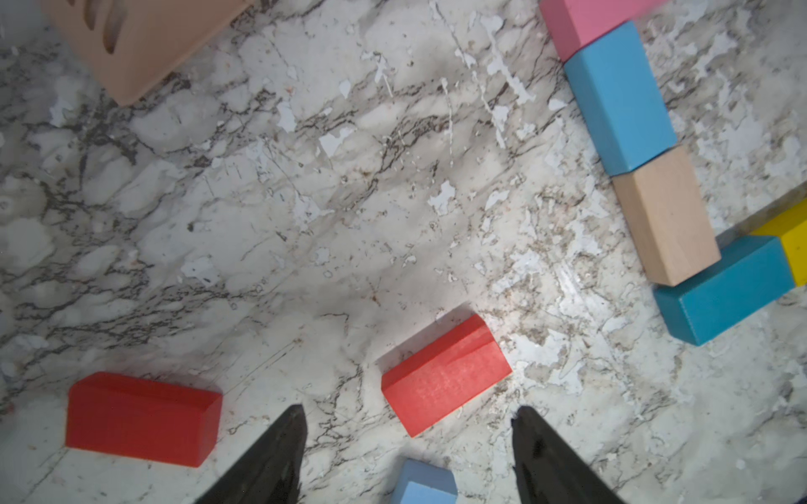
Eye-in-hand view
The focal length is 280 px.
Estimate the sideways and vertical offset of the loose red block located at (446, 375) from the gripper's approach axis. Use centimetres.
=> You'd move 1.9 centimetres right and 2.5 centimetres down.
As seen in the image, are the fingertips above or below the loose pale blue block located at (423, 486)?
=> The fingertips appear above the loose pale blue block located at (423, 486) in the image.
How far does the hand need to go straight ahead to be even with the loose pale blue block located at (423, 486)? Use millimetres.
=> About 17 millimetres along the axis.
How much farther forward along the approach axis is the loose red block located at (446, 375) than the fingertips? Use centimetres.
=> About 3.8 centimetres.
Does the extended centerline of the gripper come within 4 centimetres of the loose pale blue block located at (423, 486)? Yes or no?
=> No.
